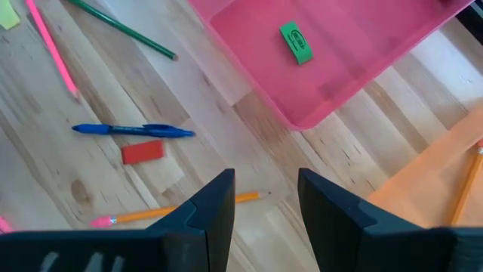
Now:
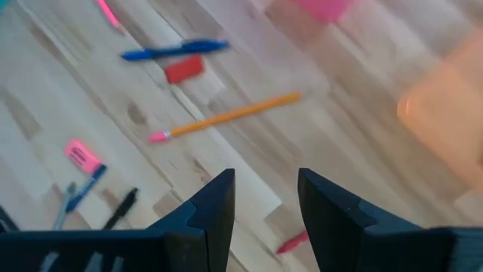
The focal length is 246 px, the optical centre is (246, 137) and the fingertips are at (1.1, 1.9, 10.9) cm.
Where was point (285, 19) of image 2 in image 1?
[253, 117]
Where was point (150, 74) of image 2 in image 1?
[104, 151]
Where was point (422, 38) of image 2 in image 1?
[374, 156]
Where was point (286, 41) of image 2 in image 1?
[251, 139]
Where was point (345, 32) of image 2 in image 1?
[307, 141]
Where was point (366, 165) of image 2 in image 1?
out of view
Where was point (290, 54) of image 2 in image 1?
[253, 151]
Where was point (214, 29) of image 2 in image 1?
[181, 116]
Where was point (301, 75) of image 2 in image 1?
[261, 174]
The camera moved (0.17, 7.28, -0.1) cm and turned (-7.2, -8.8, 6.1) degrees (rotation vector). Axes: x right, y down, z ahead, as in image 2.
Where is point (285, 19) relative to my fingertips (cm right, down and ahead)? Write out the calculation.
Same point in image 1: (253, 117)
Lens distortion: small
Without the rotation = (253, 117) rotated by (7.2, 8.8, -6.1) degrees = (288, 82)
Parallax in y = 82 - 19 = 63 px
Pixels from centre = 82 - 137 = -55 px
Depth = (focal length × move down - pixels from centre × move ahead) / parallax = (246 × 7.28 - (-55) × (-0.1)) / 63 = (1790.88 - 5.5) / 63 = 1785.38 / 63 = 28.3 cm
Right of the camera = (x - centre x) × depth / focal length = (285 - 246) × 28.3 / 246 = 4.5 cm
Down from the camera = (y - centre y) × depth / focal length = (19 - 137) × 28.3 / 246 = -13.6 cm
Offset = (right, down, depth) - fingertips = (4.5, -13.6, 28.3) - (1.1, 1.9, 10.9) = (3.4, -15.5, 17.4) cm
Between the fingers? no
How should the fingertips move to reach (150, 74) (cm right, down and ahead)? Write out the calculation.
Same point in image 1: (104, 151)
Lens distortion: small
Without the rotation = (104, 151) rotated by (7.2, 8.8, -6.1) degrees = (151, 132)
Parallax in y = 132 - 74 = 58 px
Pixels from centre = 132 - 137 = -5 px
Depth = (focal length × move down - pixels from centre × move ahead) / parallax = (246 × 7.28 - (-5) × (-0.1)) / 58 = (1790.88 - 0.5) / 58 = 1790.38 / 58 = 30.9 cm
Right of the camera = (x - centre x) × depth / focal length = (150 - 246) × 30.9 / 246 = -12.1 cm
Down from the camera = (y - centre y) × depth / focal length = (74 - 137) × 30.9 / 246 = -7.9 cm
Offset = (right, down, depth) - fingertips = (-12.1, -7.9, 30.9) - (1.1, 1.9, 10.9) = (-13.2, -9.8, 20.0) cm
Between the fingers? no
